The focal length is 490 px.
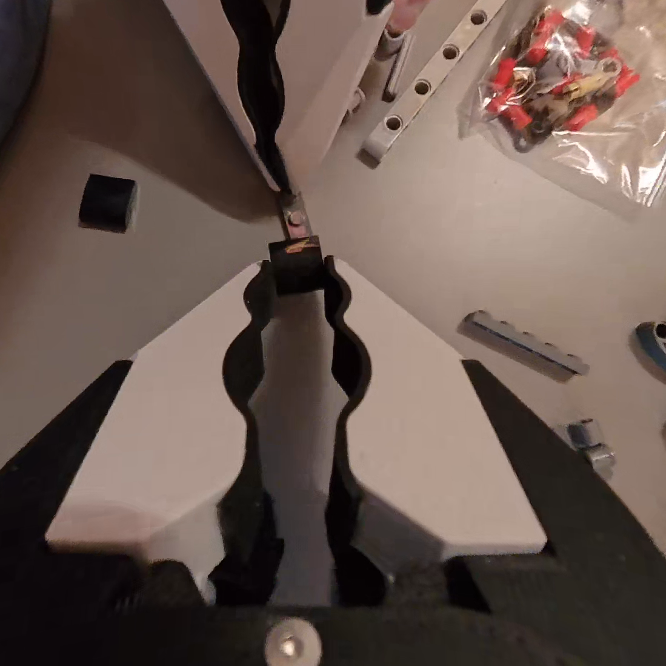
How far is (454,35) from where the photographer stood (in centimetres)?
16.7

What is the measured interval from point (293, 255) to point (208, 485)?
93 millimetres

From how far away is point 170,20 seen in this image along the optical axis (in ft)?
0.554

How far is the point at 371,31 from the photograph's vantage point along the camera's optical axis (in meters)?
0.109

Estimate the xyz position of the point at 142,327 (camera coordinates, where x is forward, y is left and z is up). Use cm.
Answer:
(16.2, 6.6, 0.3)

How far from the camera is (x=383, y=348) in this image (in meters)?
0.099

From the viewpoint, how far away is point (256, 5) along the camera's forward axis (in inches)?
4.89

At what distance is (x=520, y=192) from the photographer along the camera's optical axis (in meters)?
0.174

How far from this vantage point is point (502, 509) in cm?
7.1

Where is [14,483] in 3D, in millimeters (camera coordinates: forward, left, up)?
(68, 46, -21)

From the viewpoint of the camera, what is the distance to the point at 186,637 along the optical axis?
5.1 cm

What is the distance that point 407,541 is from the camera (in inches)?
2.72

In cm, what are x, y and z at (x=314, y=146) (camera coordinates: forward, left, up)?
(13.9, 0.6, 5.5)
